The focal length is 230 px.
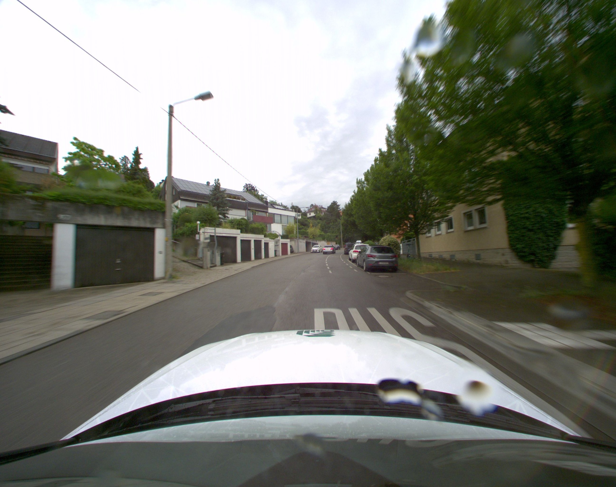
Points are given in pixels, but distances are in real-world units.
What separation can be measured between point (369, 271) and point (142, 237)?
10749 millimetres

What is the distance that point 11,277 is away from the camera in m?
8.95

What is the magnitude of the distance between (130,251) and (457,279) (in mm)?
13363

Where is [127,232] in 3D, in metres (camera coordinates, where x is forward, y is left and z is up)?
(9.70, 7.77, 0.41)

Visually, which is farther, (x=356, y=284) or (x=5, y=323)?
(x=356, y=284)

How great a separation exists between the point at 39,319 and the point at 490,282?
472 inches

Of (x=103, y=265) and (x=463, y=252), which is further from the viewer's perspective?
(x=463, y=252)

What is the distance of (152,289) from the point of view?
796 cm

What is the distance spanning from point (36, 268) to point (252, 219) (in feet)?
109

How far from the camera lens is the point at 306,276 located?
10613mm

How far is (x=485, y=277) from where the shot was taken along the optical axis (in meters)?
8.80

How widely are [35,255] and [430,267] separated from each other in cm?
1949

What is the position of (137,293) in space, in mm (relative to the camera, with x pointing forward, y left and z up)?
(7248, 5489, -1599)

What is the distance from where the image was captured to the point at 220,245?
19228 millimetres

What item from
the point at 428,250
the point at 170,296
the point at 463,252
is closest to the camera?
the point at 170,296

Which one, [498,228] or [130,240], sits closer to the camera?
[130,240]

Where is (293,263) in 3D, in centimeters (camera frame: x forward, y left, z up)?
(1873, 151, -169)

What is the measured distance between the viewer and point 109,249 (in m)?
9.24

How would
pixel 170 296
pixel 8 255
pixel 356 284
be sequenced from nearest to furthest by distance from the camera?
pixel 170 296
pixel 356 284
pixel 8 255

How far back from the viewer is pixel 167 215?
10.3 meters

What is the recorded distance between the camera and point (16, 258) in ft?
32.1

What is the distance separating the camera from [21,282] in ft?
29.0

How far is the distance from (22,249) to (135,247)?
258 inches
